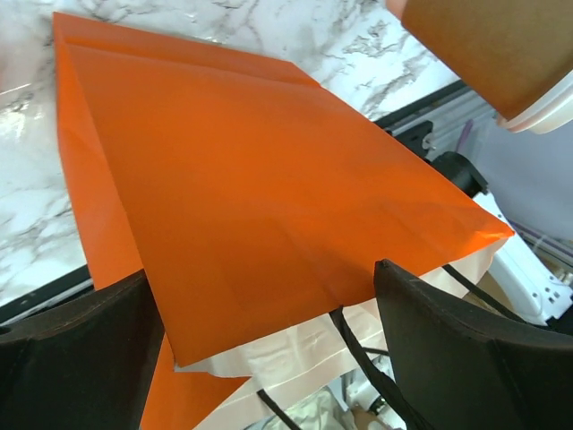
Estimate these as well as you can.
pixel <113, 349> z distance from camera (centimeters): 9.6
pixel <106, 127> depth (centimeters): 15.9
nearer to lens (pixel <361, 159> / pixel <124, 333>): pixel <124, 333>
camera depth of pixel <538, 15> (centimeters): 13.4
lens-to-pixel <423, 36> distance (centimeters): 17.2
